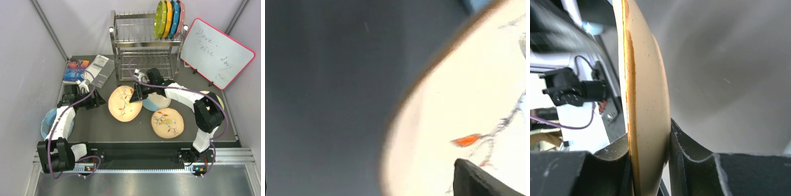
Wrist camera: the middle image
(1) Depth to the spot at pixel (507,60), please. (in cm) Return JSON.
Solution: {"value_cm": 19.3}
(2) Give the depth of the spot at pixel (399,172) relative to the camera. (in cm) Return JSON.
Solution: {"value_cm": 18.6}
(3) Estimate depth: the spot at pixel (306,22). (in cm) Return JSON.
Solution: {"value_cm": 25.8}
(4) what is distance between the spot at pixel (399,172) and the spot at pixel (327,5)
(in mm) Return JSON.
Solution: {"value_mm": 139}
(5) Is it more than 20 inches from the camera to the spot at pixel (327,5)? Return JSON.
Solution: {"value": false}
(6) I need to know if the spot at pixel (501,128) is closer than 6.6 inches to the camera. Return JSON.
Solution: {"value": false}
